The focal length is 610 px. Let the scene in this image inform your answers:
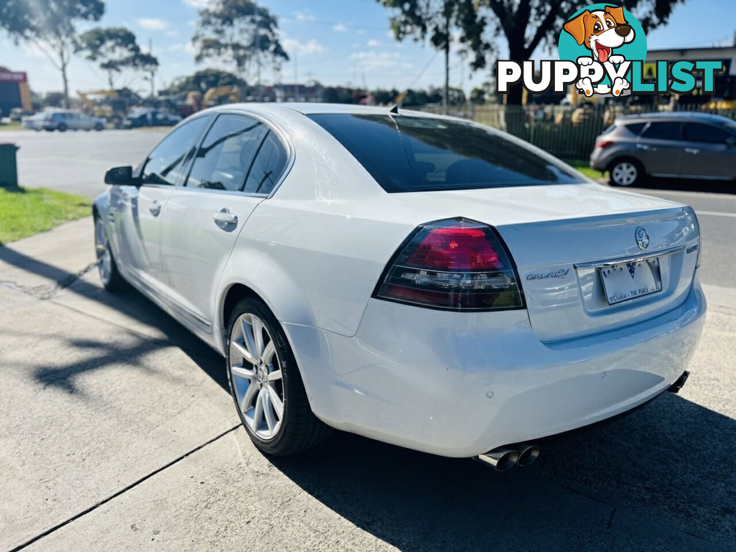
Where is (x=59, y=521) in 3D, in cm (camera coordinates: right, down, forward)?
(-120, 96, 238)

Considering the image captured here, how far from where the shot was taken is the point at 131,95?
225ft

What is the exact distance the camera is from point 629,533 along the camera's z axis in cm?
231

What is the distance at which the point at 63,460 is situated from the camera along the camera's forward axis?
280 centimetres

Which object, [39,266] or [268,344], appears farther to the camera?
[39,266]

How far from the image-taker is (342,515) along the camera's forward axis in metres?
2.42

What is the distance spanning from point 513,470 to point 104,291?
13.6ft

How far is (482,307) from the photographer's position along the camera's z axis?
201cm

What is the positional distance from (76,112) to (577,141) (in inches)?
1458

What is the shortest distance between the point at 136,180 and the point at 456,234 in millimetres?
3050

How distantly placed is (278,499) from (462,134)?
2140mm

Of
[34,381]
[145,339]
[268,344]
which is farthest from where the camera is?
[145,339]

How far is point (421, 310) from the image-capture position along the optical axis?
2.04 meters

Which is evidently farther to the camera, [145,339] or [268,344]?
[145,339]

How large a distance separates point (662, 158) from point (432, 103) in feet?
134

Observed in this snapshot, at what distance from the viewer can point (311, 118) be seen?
9.88 ft

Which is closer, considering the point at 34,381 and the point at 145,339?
the point at 34,381

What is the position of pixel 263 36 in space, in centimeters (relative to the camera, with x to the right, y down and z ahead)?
(-1069, -2455, 6256)

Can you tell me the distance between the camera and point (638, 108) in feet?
62.2

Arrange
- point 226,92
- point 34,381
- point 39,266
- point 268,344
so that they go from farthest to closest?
point 226,92, point 39,266, point 34,381, point 268,344

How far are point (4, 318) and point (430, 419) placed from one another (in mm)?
4005

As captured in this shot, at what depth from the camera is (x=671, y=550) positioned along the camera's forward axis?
2217 mm

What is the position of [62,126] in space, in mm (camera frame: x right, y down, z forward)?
(-20808, -10217, 41656)
